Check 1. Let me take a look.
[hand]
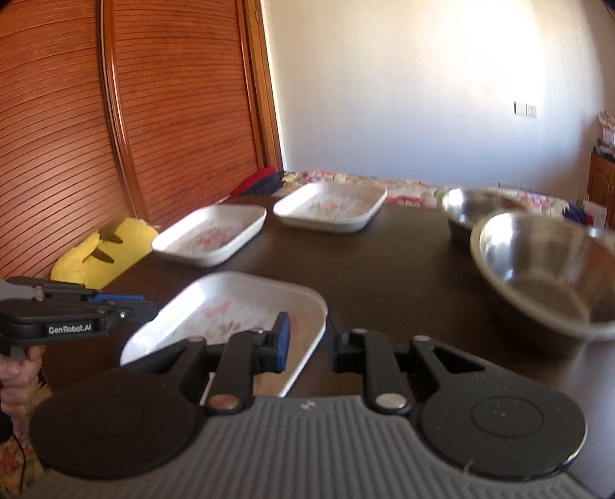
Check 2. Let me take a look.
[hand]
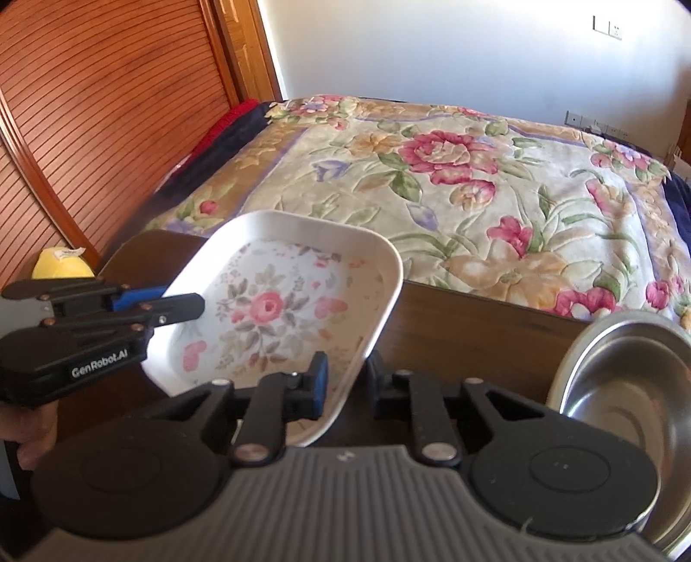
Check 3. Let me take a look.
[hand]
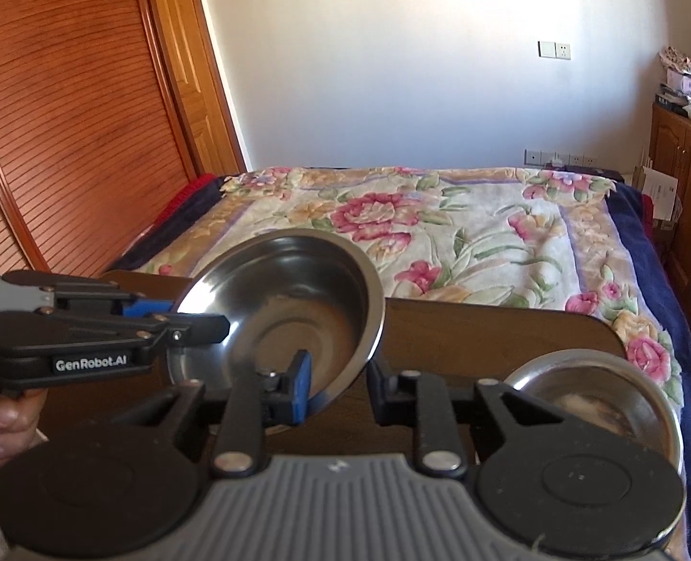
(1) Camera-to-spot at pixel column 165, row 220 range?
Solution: 42.3 inches
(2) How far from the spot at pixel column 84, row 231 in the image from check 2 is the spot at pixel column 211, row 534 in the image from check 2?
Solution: 33.4 inches
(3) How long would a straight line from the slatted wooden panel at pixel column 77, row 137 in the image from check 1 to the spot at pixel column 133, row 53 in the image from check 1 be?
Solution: 13.1 inches
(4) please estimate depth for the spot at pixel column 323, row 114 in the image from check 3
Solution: 75.7 inches
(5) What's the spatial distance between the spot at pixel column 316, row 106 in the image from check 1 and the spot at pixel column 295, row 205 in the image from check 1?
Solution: 75.6 inches
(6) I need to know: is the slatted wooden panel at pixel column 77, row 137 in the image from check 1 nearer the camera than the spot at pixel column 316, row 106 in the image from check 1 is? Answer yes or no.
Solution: yes
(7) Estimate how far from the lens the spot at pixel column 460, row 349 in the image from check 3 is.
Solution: 10.3 inches
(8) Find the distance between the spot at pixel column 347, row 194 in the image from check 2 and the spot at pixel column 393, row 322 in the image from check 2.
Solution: 22.5 inches
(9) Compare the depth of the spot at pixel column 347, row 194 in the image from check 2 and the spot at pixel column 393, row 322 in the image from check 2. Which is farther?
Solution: the spot at pixel column 347, row 194 in the image from check 2
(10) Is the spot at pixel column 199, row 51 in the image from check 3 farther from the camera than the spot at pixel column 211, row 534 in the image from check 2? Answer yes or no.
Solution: yes
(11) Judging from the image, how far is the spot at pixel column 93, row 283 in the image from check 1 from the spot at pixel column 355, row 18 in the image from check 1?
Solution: 87.4 inches
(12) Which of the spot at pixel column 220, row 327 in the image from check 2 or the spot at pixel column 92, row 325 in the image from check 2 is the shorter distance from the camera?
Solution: the spot at pixel column 92, row 325 in the image from check 2
